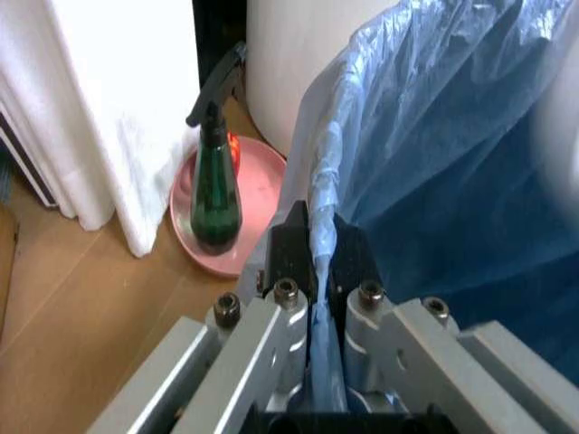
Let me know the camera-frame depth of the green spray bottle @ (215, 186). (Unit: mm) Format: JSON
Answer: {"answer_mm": 388}
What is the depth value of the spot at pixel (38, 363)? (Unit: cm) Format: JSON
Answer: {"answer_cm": 36.8}
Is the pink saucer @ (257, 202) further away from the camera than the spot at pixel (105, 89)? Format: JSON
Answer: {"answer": true}
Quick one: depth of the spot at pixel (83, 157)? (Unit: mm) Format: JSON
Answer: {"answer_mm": 370}
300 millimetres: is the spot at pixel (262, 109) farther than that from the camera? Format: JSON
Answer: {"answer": true}
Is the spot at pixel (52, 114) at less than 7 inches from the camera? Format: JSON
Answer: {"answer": false}
